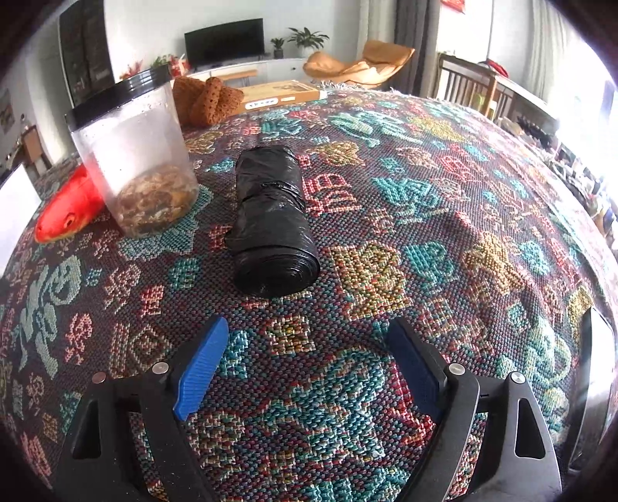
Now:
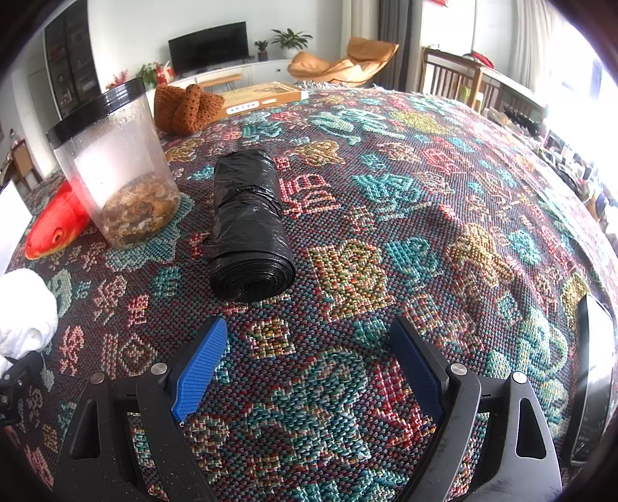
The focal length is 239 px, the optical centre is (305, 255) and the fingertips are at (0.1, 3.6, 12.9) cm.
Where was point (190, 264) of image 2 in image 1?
[209, 256]
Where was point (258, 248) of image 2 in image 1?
[286, 244]
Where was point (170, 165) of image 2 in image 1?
[189, 156]
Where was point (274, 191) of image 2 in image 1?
[299, 188]
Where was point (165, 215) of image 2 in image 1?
[183, 206]
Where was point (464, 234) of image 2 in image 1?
[479, 242]
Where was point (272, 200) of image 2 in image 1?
[296, 197]
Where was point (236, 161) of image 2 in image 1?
[261, 156]
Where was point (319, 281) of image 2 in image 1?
[340, 280]
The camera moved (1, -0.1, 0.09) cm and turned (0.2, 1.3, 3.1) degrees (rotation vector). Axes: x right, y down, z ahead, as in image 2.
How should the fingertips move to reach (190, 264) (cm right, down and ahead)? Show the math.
In image 1: (209, 256)
Lens distortion: too large to triangulate
Estimated depth ~ 14.7 cm
Right of the camera ~ -7.8 cm
Down from the camera ~ 0.6 cm
Offset = (right, down, depth) - fingertips = (-7.8, 0.6, 14.7) - (0.1, 3.6, 12.9) = (-7.9, -3.0, 1.8) cm
Is that point where the fingertips would close? no
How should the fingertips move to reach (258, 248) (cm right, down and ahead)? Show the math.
In image 1: (286, 244)
Lens distortion: small
With the camera's turn undone = (286, 244) rotated by (-0.2, -1.3, -3.1) degrees = (280, 246)
Disparity in x = 280 - 258 = 22 px
Pixels from centre = 280 - 305 = -25 px
Depth = (focal length * move right - pixels from centre * move ahead) / disparity = (239 * 1 - (-25) * 0.09) / 22 = (239 - (-2.25)) / 22 = 241.25 / 22 = 11.0 cm
Right of the camera = (x - centre x) * depth / focal length = (258 - 305) * 11.0 / 239 = -2.2 cm
Down from the camera = (y - centre y) * depth / focal length = (248 - 255) * 11.0 / 239 = -0.3 cm
Offset = (right, down, depth) - fingertips = (-2.2, -0.3, 11.0) - (0.1, 3.6, 12.9) = (-2.3, -3.9, -1.9) cm
Is that point where the fingertips would close? no
